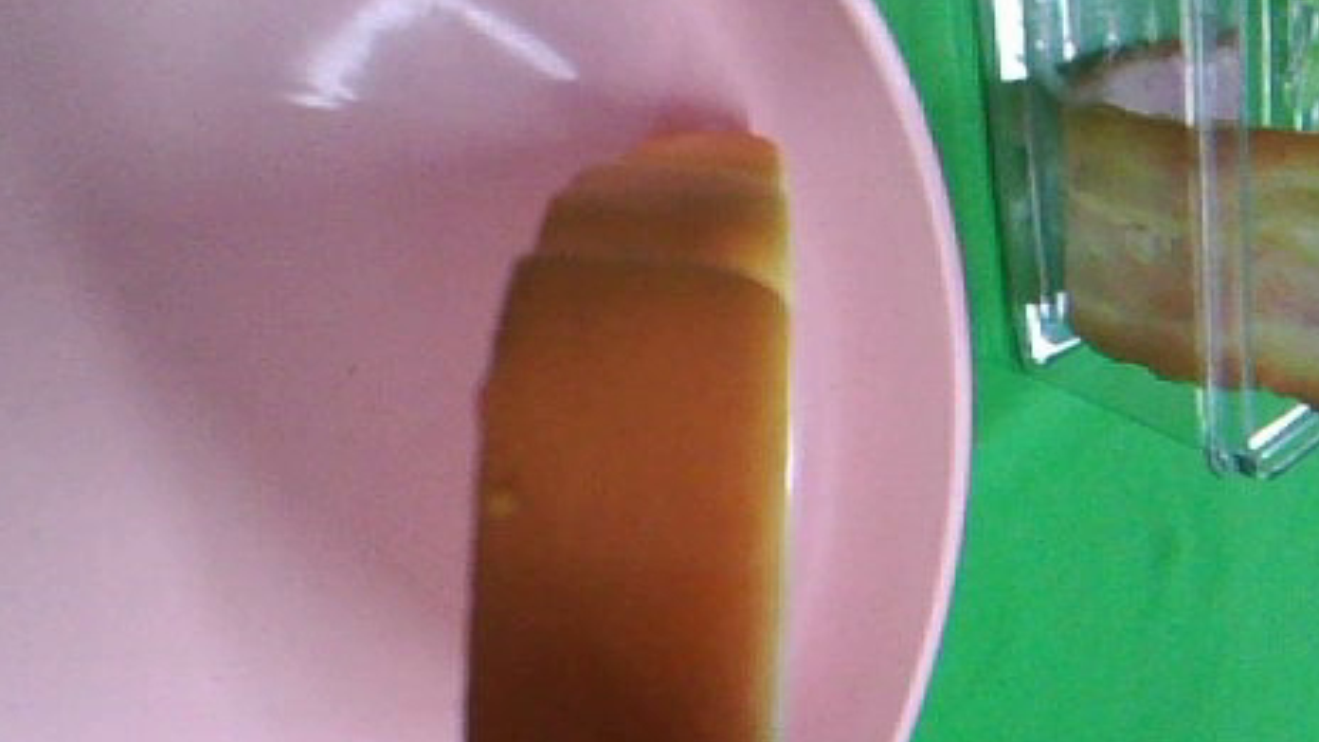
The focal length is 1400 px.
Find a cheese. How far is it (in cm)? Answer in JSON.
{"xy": [635, 399], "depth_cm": 7.5}
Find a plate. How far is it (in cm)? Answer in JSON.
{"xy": [129, 191], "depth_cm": 15.9}
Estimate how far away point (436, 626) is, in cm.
20.2
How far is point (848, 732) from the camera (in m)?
0.227
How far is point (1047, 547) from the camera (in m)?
0.286
